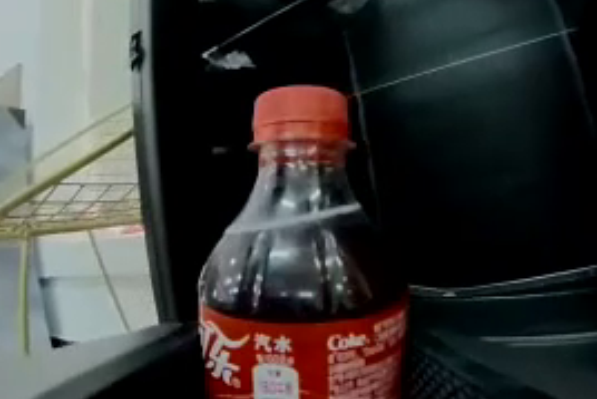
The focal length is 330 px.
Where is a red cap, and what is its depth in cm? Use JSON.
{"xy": [295, 110], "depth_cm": 9.1}
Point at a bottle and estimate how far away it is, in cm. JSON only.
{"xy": [299, 288], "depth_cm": 7.3}
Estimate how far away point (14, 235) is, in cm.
33.0
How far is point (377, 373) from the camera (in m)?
0.076
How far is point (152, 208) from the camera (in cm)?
21.9
